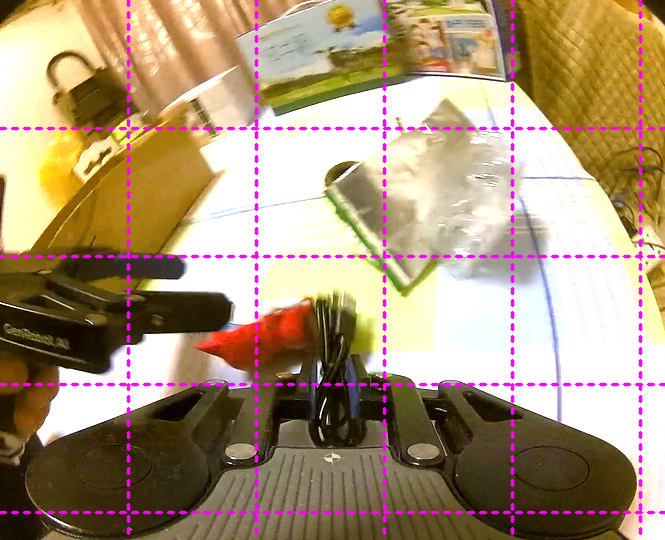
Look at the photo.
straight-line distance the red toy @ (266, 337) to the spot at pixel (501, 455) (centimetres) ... 13.7
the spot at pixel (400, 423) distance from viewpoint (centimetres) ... 6.6
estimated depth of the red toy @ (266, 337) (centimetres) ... 16.7
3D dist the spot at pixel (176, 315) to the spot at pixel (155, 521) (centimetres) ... 9.9
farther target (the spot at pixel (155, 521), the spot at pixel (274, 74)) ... spot at pixel (274, 74)
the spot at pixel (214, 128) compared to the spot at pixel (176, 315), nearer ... spot at pixel (176, 315)
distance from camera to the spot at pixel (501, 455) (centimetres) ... 4.9
